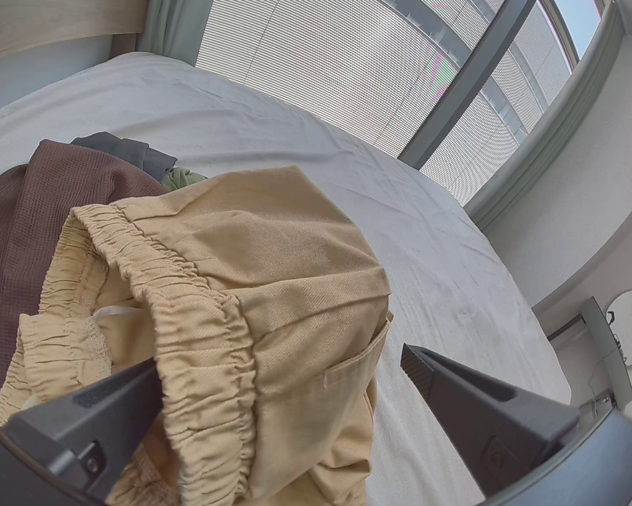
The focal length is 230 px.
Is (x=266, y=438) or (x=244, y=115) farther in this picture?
(x=244, y=115)

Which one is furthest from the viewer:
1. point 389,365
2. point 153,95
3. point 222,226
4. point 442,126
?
point 442,126

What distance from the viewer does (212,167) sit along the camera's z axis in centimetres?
32.7

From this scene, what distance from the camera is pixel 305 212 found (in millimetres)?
174

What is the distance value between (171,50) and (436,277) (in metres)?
1.220

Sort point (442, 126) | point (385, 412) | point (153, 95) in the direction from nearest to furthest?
point (385, 412) < point (153, 95) < point (442, 126)

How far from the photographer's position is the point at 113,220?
10.8cm

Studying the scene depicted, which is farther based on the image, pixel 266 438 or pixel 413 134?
pixel 413 134

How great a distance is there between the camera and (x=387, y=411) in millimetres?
231

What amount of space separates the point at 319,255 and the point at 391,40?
135.9 centimetres

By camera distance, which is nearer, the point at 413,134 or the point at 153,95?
the point at 153,95

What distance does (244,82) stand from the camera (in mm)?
885

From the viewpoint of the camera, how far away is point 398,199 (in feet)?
2.263

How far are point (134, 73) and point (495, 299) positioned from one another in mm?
1283

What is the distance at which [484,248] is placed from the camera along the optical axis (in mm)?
988

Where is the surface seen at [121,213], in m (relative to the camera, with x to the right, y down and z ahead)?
(-0.127, -0.025, 0.117)

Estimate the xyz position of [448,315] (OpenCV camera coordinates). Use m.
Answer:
(0.264, 0.125, 0.420)

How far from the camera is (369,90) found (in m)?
1.059

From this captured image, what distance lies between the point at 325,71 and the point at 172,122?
93.4 centimetres

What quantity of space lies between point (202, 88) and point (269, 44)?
530 millimetres

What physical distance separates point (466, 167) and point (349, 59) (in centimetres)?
113.3

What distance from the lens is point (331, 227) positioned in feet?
0.488

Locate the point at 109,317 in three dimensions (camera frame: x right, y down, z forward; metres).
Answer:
(-0.111, 0.038, 0.093)
